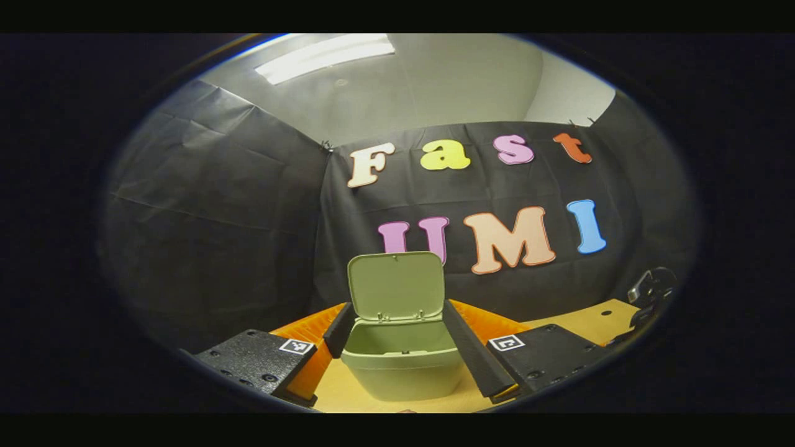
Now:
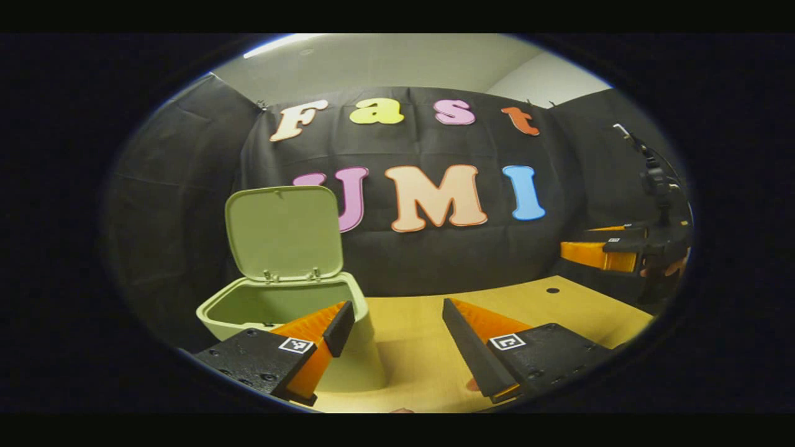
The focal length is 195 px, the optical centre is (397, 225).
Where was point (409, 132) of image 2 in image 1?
[478, 176]
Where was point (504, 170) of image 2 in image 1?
[568, 207]
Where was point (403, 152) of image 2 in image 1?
[476, 198]
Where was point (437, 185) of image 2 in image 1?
[510, 229]
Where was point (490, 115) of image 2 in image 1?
[545, 147]
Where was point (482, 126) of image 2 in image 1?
[542, 162]
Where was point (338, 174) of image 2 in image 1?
[421, 223]
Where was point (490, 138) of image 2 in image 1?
[551, 173]
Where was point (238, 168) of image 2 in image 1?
[320, 213]
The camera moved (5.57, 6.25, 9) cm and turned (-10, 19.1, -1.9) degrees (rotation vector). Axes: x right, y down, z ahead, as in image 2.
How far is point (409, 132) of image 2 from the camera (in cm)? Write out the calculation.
In image 1: (478, 176)
Lens distortion: too large to triangulate
Depth ≈ 72.2 cm
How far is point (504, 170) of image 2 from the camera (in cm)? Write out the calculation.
In image 1: (568, 207)
Lens distortion: too large to triangulate
Depth ≈ 67.7 cm
